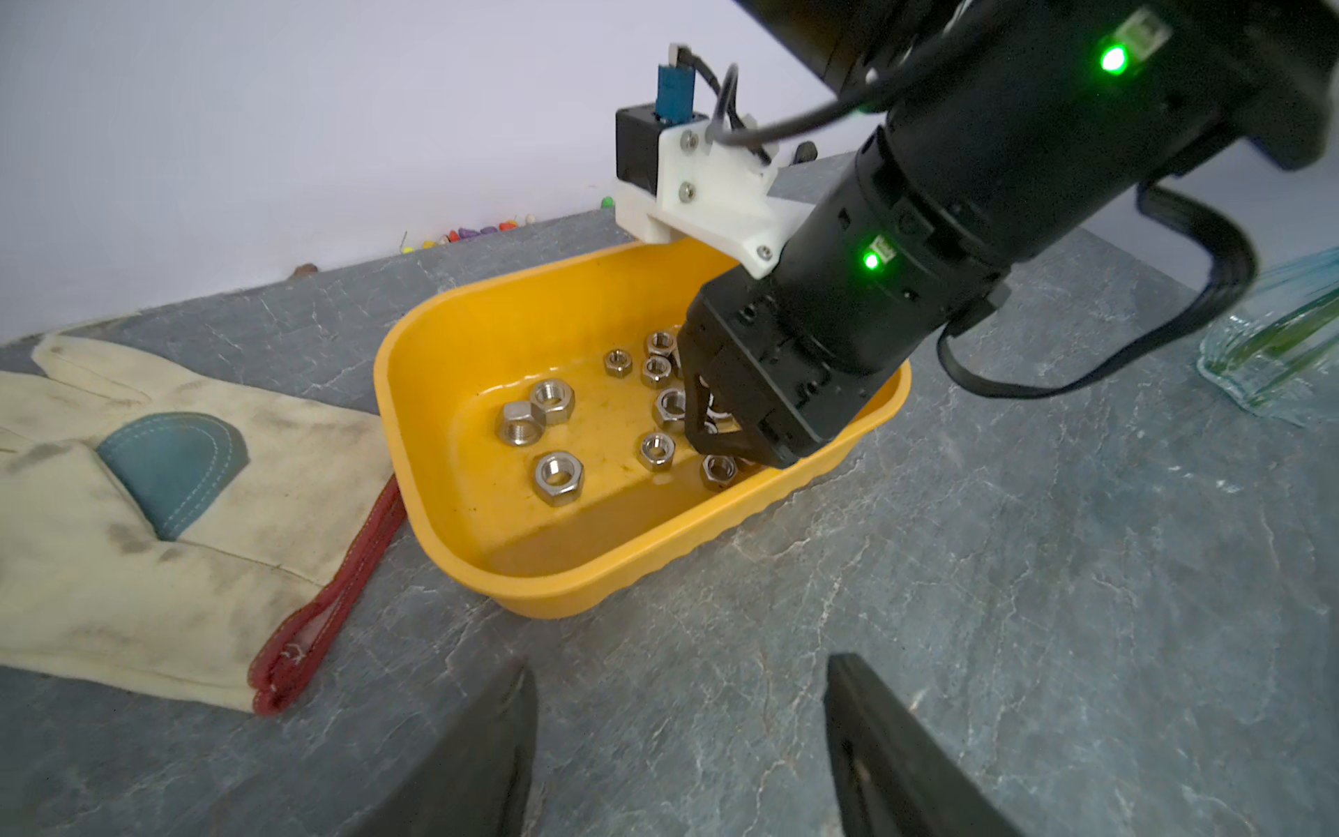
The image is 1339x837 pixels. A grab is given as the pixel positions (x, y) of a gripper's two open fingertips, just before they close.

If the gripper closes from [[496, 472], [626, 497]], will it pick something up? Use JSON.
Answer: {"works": false, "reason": "blocked"}

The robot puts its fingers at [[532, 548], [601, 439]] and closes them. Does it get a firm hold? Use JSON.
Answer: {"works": false, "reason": "blocked"}

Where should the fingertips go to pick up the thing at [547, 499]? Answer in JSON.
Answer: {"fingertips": [[513, 495], [605, 476]]}

